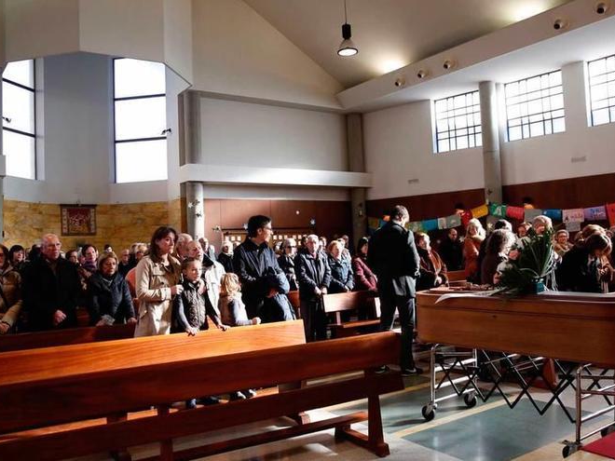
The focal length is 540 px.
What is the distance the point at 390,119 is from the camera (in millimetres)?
14713

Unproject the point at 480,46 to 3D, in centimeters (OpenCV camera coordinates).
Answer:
(345, -370, 1102)

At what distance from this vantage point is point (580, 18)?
936 centimetres

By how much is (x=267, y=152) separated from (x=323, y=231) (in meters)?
2.69

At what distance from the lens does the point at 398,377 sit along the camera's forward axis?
367cm

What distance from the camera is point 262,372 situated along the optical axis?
3.13 meters

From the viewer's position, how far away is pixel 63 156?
1404 centimetres

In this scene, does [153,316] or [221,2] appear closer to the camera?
[153,316]

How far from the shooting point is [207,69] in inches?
498

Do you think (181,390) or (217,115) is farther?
(217,115)

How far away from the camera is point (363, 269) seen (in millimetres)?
7470

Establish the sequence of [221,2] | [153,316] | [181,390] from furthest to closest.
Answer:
[221,2], [153,316], [181,390]

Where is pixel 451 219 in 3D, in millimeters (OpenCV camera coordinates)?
(3445, -268, 13166)

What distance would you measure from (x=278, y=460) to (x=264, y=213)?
417 inches

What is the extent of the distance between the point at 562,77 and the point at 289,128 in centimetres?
647

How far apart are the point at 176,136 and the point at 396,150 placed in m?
5.81

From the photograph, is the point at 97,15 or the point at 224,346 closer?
the point at 224,346

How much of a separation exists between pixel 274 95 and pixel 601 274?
370 inches

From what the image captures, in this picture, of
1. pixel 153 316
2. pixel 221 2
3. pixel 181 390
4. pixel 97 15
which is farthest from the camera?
pixel 221 2

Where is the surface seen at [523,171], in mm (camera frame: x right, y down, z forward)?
(4764, -1300, 12229)

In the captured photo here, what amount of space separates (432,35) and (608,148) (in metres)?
4.22

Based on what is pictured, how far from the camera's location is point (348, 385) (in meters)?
3.44

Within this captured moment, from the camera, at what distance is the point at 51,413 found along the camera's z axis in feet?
8.19
